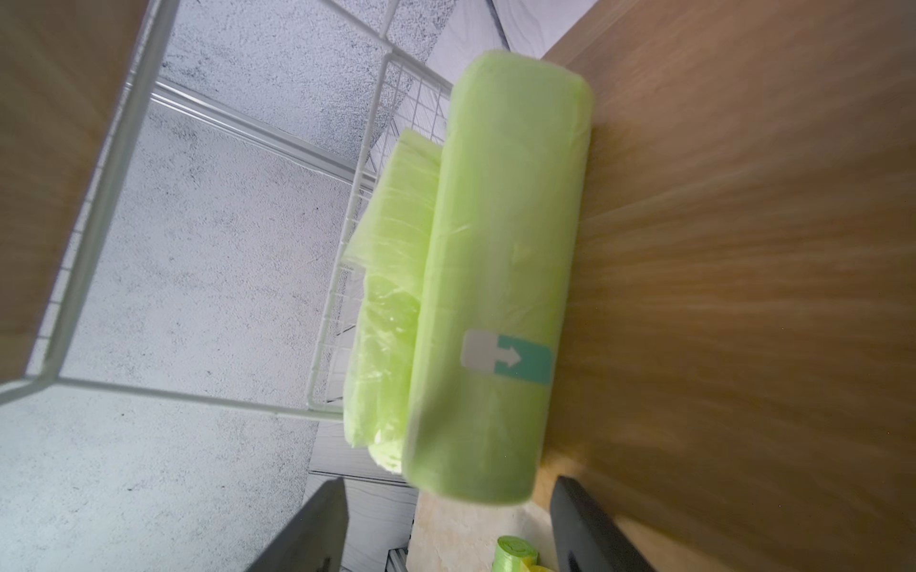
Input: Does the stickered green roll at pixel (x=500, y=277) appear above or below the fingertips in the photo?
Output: above
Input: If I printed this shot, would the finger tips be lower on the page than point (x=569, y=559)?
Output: no
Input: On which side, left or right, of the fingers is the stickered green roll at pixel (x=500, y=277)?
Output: right
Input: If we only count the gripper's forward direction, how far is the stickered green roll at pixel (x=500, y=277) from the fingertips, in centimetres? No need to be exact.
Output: 2
